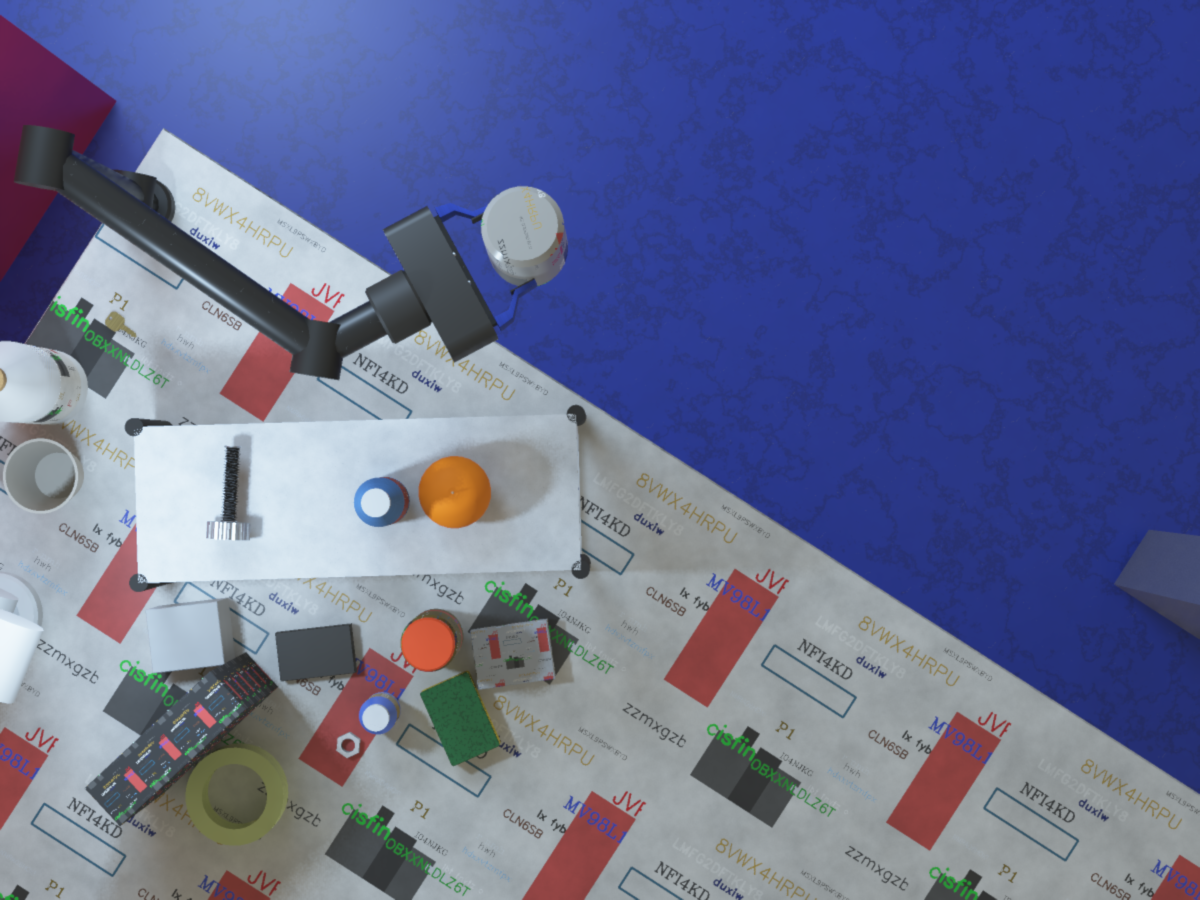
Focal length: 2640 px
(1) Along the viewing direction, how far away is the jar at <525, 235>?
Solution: 2.69 meters
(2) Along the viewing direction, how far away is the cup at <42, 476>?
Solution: 3.11 meters
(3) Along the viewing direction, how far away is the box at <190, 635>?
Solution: 3.02 meters
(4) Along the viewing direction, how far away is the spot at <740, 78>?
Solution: 3.98 meters
